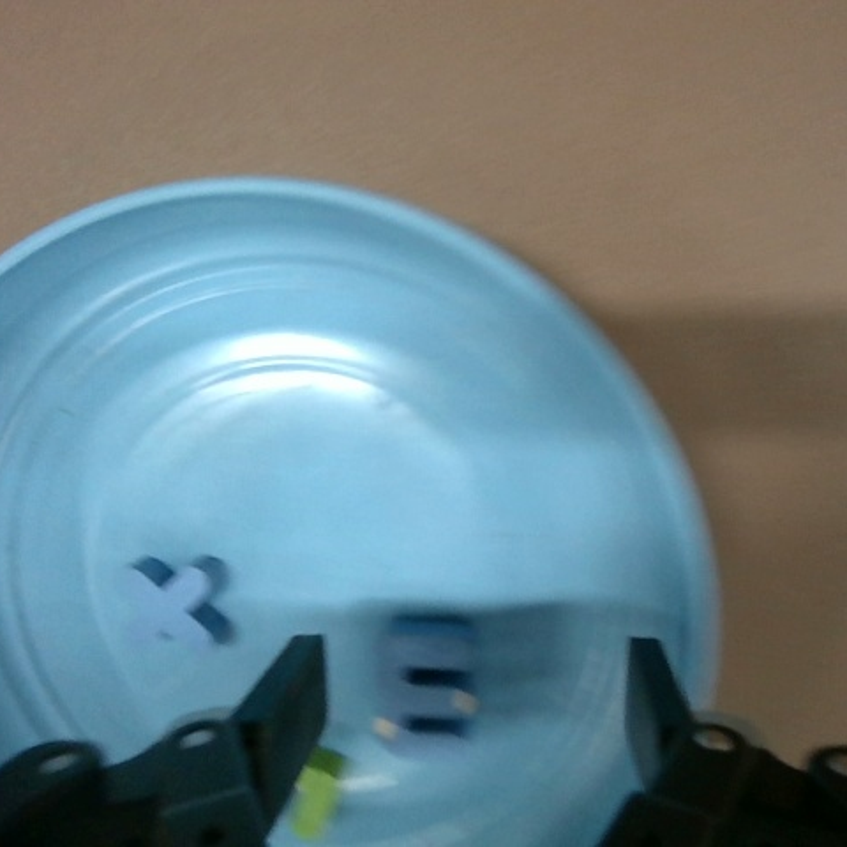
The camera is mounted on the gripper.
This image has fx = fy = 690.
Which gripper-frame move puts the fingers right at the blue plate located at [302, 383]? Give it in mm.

left: 43 mm, up: 73 mm, forward: 11 mm

